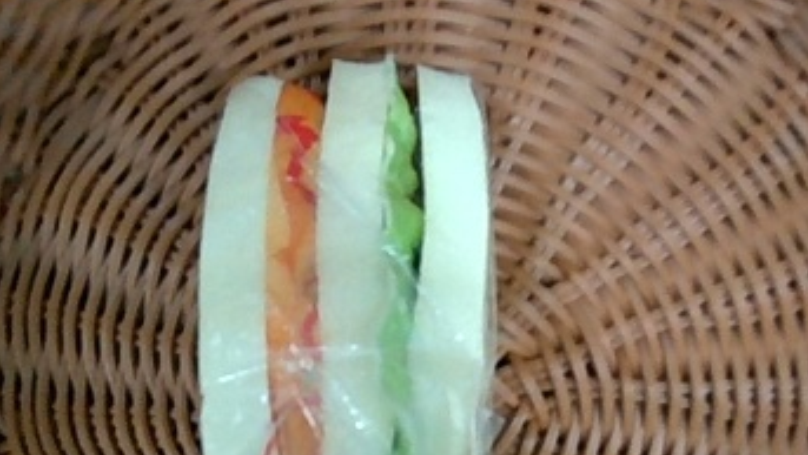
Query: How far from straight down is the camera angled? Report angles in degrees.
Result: 11 deg
